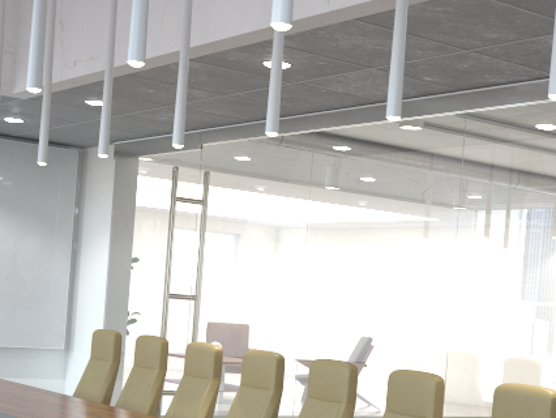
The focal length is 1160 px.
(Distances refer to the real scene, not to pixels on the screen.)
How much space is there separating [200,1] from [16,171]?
649 centimetres

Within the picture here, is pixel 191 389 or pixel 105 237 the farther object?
pixel 105 237

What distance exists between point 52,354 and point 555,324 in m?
8.14

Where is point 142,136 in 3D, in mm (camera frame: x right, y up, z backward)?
(-1516, 804, -13304)

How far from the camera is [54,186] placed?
14444 mm

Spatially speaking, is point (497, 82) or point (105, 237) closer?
point (497, 82)

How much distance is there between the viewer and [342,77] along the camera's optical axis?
29.6 ft

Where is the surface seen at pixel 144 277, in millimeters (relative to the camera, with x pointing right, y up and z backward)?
(-1506, -779, -13157)

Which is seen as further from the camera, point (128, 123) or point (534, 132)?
point (128, 123)

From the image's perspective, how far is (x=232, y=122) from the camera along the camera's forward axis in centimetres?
1169

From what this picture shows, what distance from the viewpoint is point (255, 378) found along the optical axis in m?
7.94

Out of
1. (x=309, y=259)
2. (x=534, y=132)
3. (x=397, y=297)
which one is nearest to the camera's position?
(x=534, y=132)

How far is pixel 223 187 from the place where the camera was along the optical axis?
39.2 feet

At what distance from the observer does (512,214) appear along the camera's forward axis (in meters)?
8.56

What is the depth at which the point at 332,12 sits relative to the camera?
704 centimetres

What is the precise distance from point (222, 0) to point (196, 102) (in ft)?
8.92

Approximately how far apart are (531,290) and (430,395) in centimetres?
211

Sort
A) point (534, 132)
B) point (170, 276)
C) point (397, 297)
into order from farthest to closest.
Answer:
point (170, 276)
point (397, 297)
point (534, 132)

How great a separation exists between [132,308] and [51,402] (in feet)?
16.1

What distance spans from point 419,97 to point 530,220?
5.35ft

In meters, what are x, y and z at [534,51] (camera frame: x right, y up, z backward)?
(1.68, 1.02, -7.61)

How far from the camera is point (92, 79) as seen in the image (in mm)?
9925

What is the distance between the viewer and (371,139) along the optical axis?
10.0m
